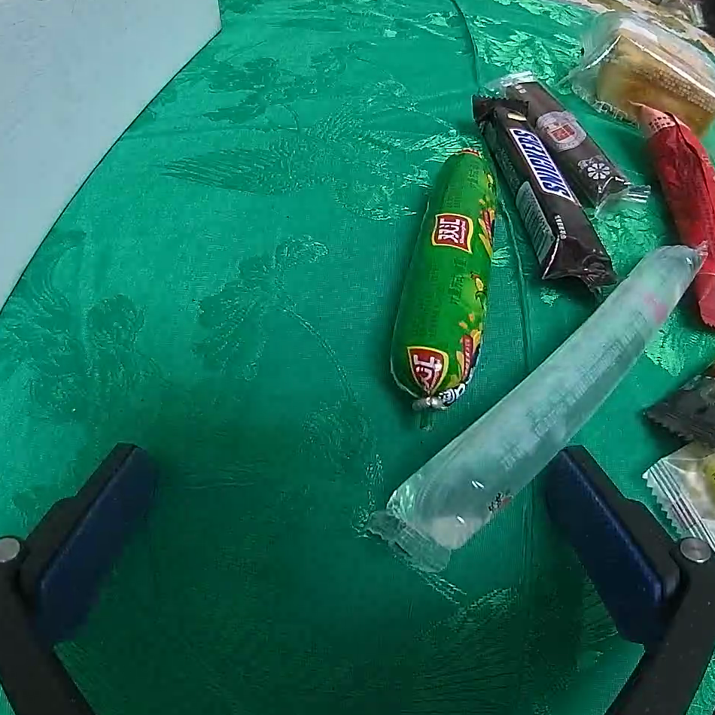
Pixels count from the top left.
Which of these is closer to the viewer: the green sausage at pixel (443,303) or the red stick pack at pixel (698,205)? Answer: the green sausage
More than 0.9 centimetres wide: is that true of the green sausage at pixel (443,303)? Answer: yes
Any idea how far the red stick pack at pixel (698,205) is from the green brocade cloth at pixel (205,310) (centimetres)? Answer: 19.7 centimetres
Camera distance of the green brocade cloth at pixel (205,310) (centimetres)? Answer: 14.1 centimetres
